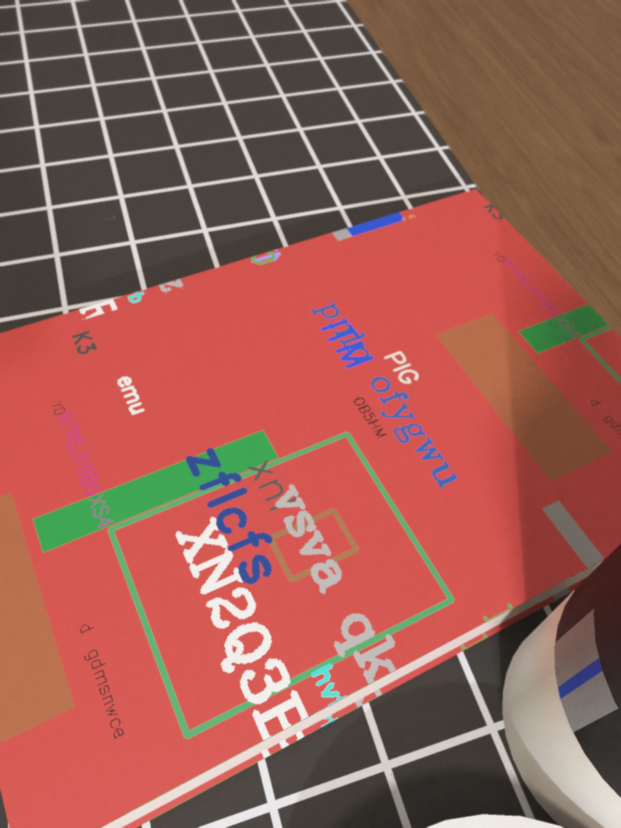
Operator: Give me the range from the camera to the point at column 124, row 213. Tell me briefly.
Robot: 28.1 centimetres.
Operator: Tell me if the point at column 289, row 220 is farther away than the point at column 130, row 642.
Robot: Yes.
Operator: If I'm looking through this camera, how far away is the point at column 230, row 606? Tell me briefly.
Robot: That's 16.5 centimetres.
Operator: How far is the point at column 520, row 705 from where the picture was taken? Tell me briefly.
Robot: Approximately 16.5 centimetres.
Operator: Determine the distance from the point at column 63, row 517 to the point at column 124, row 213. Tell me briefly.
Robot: That's roughly 15.2 centimetres.
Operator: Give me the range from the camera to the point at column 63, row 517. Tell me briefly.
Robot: I'd estimate 17.6 centimetres.
